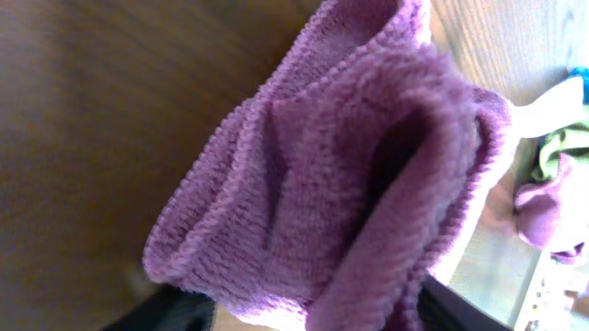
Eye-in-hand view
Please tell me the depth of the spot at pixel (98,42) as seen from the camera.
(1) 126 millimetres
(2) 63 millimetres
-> 2
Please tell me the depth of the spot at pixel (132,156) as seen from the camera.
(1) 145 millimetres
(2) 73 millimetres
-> 2
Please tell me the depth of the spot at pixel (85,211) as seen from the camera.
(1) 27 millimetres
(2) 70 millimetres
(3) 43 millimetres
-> 2
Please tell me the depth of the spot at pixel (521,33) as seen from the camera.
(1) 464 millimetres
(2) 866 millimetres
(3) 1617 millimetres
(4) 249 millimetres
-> 4
